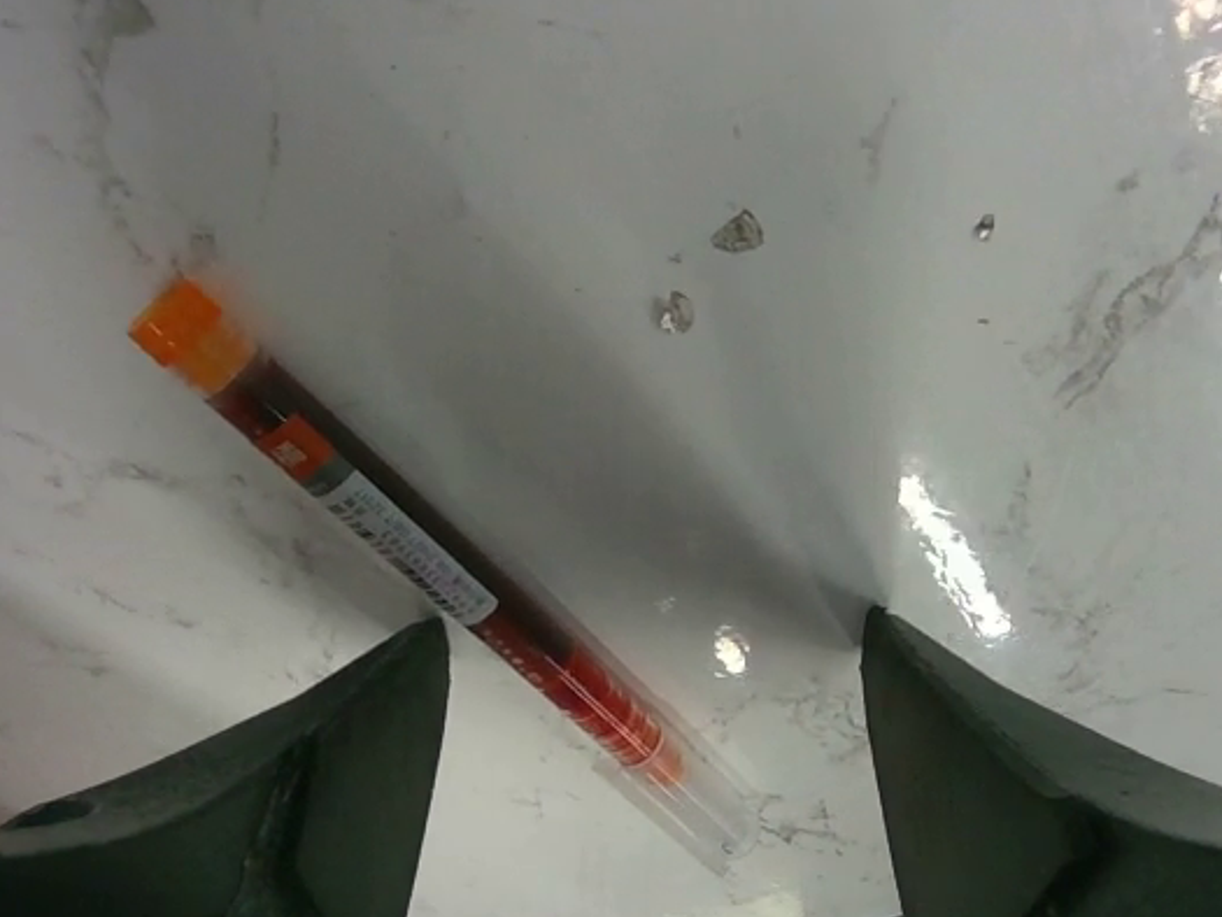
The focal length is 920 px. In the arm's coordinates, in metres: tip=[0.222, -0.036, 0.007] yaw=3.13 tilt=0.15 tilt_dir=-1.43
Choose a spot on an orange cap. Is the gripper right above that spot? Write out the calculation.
Orange cap: pixel (182, 329)
Spot straight below the gripper: (652, 635)
Error right in the picture: about -0.052 m
Error up in the picture: about 0.062 m
Picture right, in the arm's axes = (cos(yaw), sin(yaw)) = (cos(3.13), sin(3.13)) = (-1.000, 0.012)
Picture up, in the arm's axes = (-sin(yaw), cos(yaw)) = (-0.012, -1.000)
Move = error right * picture right + error up * picture up = -0.052 * (-1.000, 0.012) + 0.062 * (-0.012, -1.000) = (0.051, -0.063) m
New position = tip + move = (0.222, -0.036) + (0.051, -0.063) = (0.273, -0.099) m
Length of the move = sqrt(0.051^2 + (-0.063)^2) = 0.081 m
Lined up (within 0.02 m)? 0.081 >= 0.02, so no
